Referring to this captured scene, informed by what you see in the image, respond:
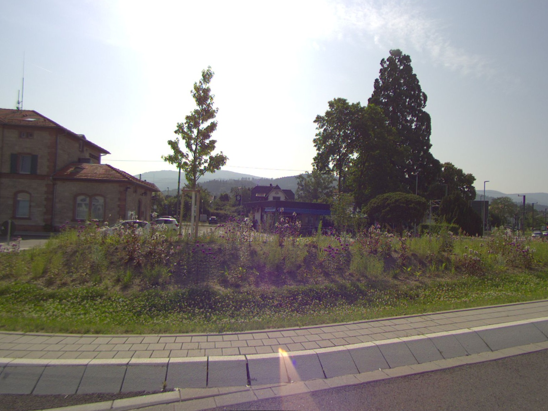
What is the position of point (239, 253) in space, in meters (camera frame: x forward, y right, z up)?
(7.01, -0.72, -0.97)

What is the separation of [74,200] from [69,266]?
25.8 metres

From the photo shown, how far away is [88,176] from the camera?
28664 mm

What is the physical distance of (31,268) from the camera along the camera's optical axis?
6559 millimetres

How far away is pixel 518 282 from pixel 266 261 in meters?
5.52

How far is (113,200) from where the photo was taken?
29.0 metres

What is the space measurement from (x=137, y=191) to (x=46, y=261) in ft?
90.5

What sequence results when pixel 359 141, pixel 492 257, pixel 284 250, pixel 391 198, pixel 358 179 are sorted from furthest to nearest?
1. pixel 358 179
2. pixel 359 141
3. pixel 391 198
4. pixel 492 257
5. pixel 284 250

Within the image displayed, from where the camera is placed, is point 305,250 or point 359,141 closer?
point 305,250

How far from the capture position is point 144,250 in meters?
7.18

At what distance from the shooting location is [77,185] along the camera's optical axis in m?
28.7

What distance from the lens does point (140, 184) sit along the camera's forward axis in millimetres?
33893

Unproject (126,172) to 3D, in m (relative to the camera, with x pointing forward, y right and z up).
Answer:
(31.51, -14.01, 3.05)

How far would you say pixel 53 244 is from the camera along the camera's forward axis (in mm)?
8110

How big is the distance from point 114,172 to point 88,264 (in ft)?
80.6

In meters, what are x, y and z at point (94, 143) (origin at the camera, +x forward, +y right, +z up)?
(35.44, -19.17, 6.34)

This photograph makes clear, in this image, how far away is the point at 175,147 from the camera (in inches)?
474

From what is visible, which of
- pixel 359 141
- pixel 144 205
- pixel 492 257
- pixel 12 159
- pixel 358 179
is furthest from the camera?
pixel 358 179

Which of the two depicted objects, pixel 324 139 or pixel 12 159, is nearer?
pixel 12 159

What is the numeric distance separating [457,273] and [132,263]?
713cm

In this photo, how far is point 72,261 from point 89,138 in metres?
35.3

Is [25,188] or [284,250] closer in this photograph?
[284,250]

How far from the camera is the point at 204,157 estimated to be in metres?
13.0
